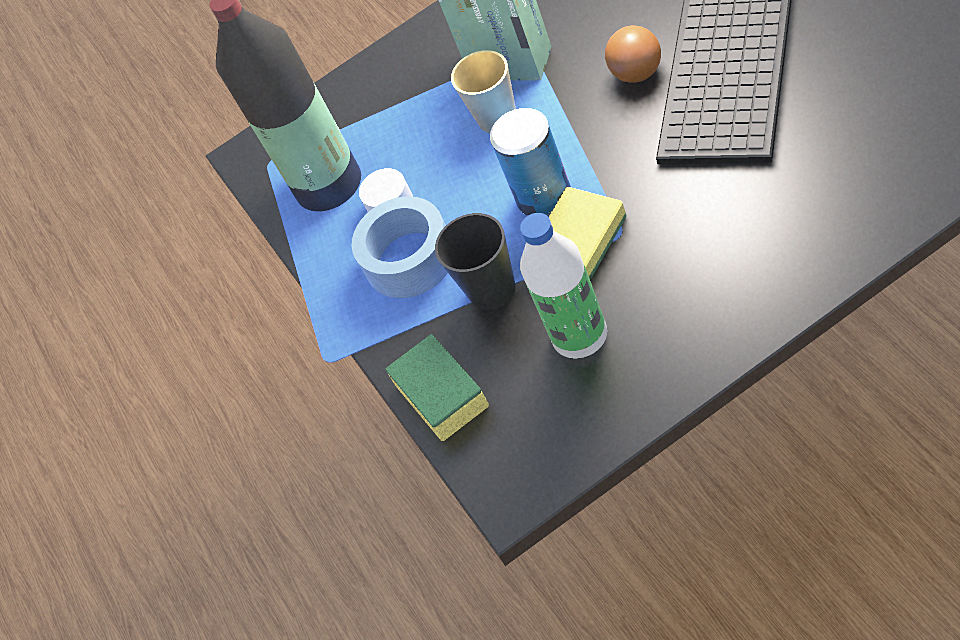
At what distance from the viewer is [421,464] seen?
91.92 inches

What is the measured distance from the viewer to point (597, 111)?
1.667 metres

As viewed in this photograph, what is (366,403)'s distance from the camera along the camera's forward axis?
7.990 ft

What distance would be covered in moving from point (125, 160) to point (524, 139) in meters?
1.668

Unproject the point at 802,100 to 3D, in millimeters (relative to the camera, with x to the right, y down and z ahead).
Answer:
(369, -251, 1589)

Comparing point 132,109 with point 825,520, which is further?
point 132,109

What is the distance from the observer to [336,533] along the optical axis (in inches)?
90.80

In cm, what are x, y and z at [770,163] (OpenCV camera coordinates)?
(32.4, -17.5, 155.2)

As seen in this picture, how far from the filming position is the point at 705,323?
4.789 ft

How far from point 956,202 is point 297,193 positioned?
2.478 feet

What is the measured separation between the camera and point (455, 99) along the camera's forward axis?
5.713 feet

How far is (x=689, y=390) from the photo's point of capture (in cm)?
142.1

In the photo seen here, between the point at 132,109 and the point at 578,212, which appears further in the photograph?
the point at 132,109

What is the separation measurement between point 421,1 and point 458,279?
5.320 ft

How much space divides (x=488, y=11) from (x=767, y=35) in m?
0.330

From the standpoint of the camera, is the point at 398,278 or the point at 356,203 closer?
the point at 398,278

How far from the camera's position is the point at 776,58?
5.302ft
